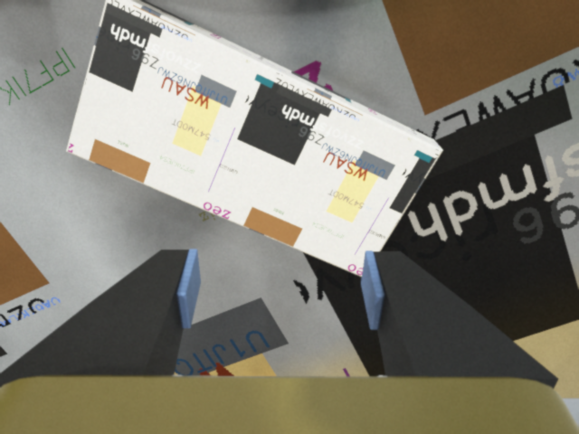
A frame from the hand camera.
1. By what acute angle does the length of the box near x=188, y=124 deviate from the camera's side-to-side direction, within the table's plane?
~25°
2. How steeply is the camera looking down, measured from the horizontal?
~65°
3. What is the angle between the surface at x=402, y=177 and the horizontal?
~0°
